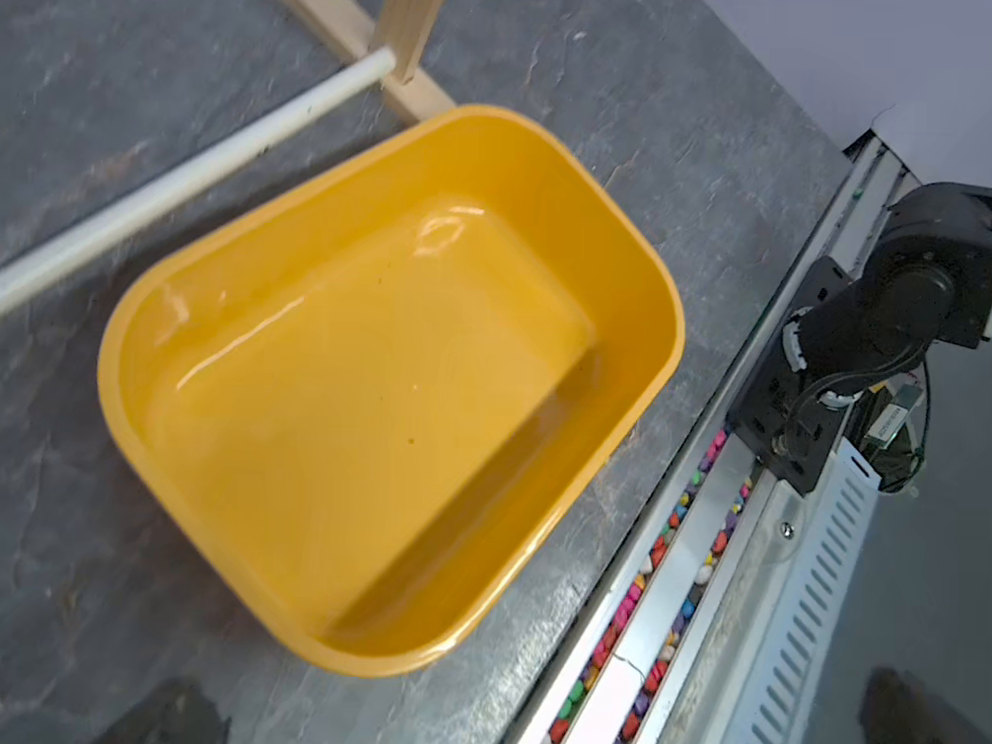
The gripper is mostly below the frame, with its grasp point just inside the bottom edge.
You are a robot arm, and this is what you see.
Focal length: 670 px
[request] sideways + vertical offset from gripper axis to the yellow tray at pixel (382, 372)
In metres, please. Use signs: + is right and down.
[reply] [-0.069, 0.073]
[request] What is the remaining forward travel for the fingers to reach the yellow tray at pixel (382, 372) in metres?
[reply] 0.220
